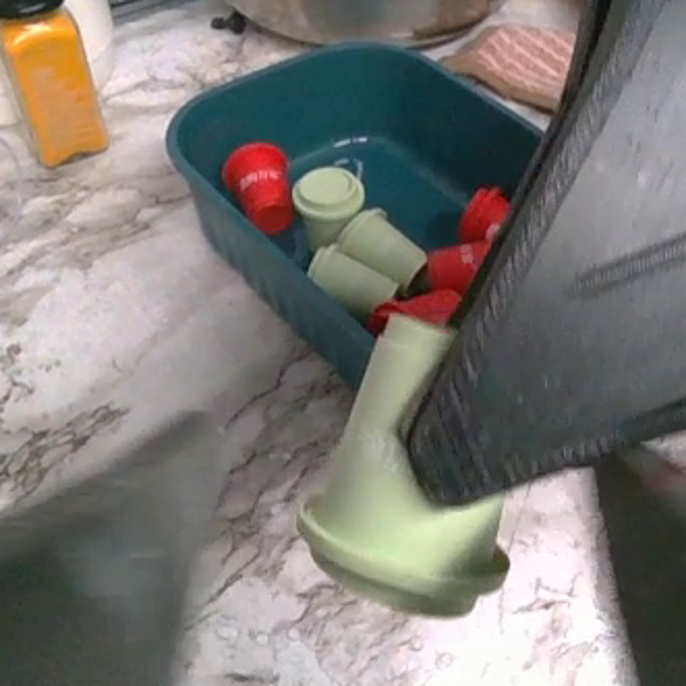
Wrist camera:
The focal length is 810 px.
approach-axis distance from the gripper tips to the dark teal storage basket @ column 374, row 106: 33.9 centimetres
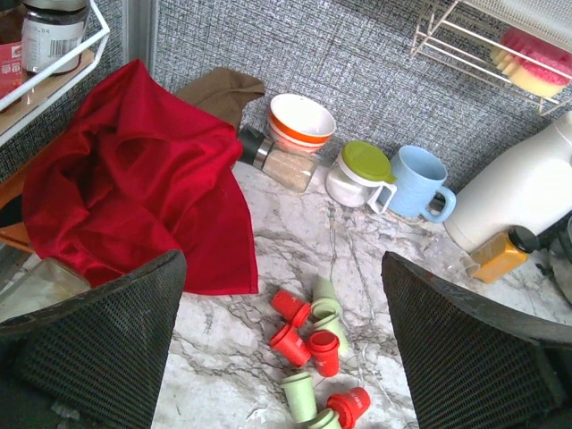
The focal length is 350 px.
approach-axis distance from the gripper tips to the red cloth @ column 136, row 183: 20.2 centimetres
